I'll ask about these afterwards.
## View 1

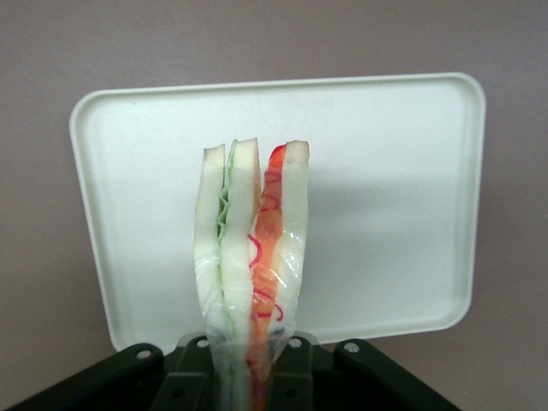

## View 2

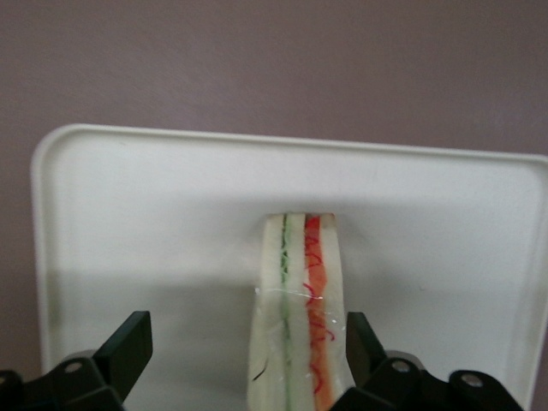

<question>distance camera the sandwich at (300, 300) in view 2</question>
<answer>180 millimeters, roughly.</answer>
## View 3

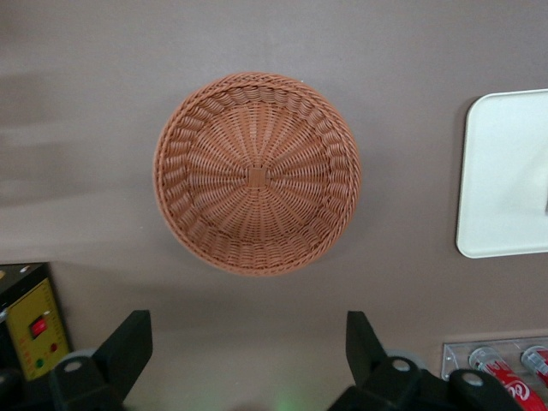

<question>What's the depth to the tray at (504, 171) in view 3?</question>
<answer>About 525 millimeters from the camera.</answer>
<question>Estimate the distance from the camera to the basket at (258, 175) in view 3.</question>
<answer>Estimated at 505 millimeters.</answer>
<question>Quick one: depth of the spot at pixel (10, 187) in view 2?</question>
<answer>Looks like 228 millimeters.</answer>
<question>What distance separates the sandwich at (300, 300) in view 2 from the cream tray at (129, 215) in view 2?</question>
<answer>Close to 136 millimeters.</answer>
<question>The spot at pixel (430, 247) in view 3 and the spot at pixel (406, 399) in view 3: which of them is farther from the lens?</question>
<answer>The spot at pixel (430, 247) in view 3 is farther.</answer>
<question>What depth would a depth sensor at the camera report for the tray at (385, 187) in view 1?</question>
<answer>335 millimeters or so.</answer>
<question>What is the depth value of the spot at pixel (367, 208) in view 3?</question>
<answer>Around 542 millimeters.</answer>
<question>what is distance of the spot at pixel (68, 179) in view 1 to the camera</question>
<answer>Looks like 306 millimeters.</answer>
